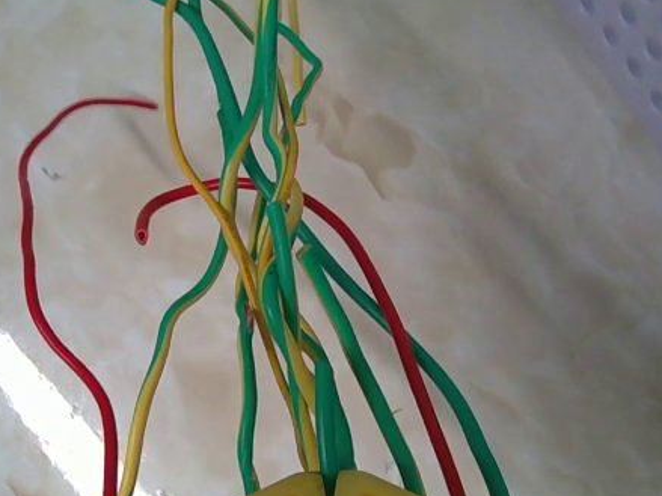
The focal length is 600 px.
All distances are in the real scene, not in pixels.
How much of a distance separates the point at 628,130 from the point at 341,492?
0.689 feet

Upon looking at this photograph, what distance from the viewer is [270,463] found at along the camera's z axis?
21.8 cm

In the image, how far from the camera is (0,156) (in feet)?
0.80

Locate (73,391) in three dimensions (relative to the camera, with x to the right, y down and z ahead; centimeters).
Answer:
(-10.0, 5.6, 22.5)

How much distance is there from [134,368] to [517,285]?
151 mm

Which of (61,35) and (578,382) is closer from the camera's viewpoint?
(578,382)

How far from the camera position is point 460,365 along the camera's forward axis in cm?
22.3

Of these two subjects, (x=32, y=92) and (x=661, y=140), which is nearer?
(x=661, y=140)

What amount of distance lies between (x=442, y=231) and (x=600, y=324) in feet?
0.23

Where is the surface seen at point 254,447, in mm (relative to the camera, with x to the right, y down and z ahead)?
(-29, 75, 220)

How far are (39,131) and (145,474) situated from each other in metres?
0.14

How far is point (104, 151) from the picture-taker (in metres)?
0.24

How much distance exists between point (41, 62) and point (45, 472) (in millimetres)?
166

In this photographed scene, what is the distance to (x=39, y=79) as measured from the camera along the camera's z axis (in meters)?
0.25

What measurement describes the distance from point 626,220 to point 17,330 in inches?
9.52

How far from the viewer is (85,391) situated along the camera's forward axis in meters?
0.23

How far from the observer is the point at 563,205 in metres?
0.23

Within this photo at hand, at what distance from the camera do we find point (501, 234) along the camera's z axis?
0.757 feet

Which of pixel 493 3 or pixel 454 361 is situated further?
pixel 493 3

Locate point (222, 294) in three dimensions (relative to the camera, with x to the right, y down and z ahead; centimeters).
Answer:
(-4.2, 1.8, 23.0)

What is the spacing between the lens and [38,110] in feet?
0.81
